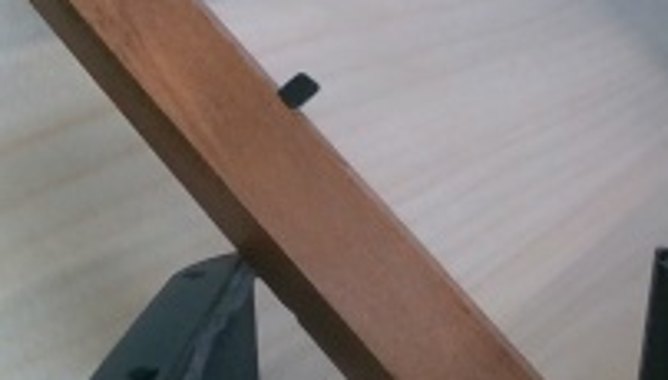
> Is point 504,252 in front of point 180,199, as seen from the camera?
no
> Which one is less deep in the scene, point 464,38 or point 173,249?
point 173,249
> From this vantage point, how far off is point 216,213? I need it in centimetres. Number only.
9.3
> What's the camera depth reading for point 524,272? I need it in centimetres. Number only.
17.8
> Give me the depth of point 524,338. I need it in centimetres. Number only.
16.4
